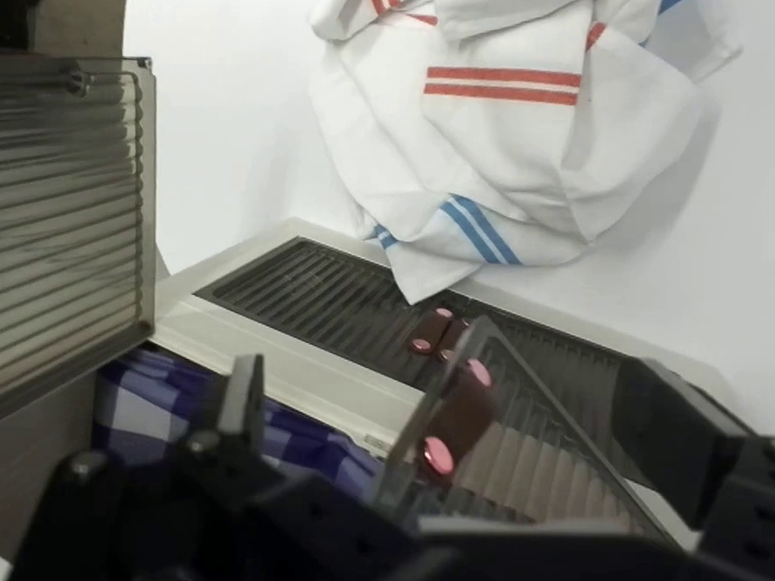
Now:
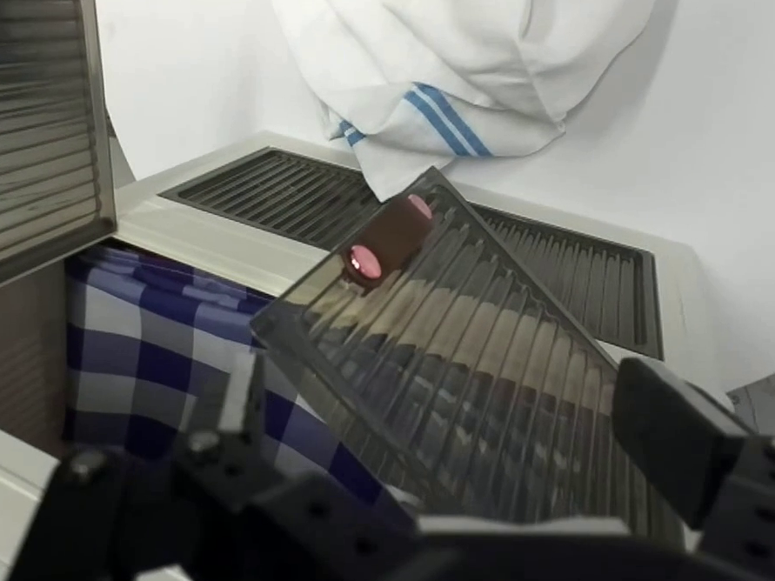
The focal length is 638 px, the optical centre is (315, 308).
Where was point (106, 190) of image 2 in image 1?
[147, 294]
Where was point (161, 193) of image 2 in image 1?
[196, 292]
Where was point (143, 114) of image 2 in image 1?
[173, 189]
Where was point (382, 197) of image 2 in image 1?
[412, 299]
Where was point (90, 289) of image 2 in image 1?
[122, 391]
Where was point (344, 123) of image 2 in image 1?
[378, 227]
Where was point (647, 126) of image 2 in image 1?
[676, 249]
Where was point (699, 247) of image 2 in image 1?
[724, 369]
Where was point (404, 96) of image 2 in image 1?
[441, 206]
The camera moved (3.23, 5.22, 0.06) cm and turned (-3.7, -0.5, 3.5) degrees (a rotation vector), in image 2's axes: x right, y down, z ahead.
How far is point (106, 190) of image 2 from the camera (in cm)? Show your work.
In image 1: (147, 294)
Lens distortion: small
With the camera's turn undone = (147, 294) rotated by (3.7, 0.5, -3.5) degrees = (151, 263)
Parallax in y = 263 - 190 = 73 px
Pixels from centre = 263 - 308 = -45 px
Depth = (focal length * move down - pixels from centre * move ahead) / parallax = (638 * 5.22 - (-45) * 0.06) / 73 = (3330.36 - (-2.7)) / 73 = 3333.06 / 73 = 45.7 cm
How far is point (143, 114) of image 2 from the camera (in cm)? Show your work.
In image 1: (173, 189)
Lens distortion: small
With the camera's turn undone = (173, 189) rotated by (3.7, 0.5, -3.5) degrees = (169, 155)
Parallax in y = 155 - 114 = 41 px
Pixels from centre = 155 - 308 = -153 px
Depth = (focal length * move down - pixels from centre * move ahead) / parallax = (638 * 5.22 - (-153) * 0.06) / 41 = (3330.36 - (-9.18)) / 41 = 3339.54 / 41 = 81.5 cm
